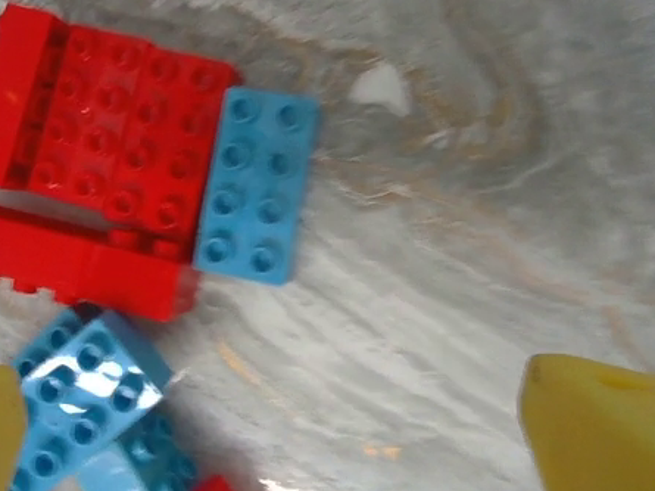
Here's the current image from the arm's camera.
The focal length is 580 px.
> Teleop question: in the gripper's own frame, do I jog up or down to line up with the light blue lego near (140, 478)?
down
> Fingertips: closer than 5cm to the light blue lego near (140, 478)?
no
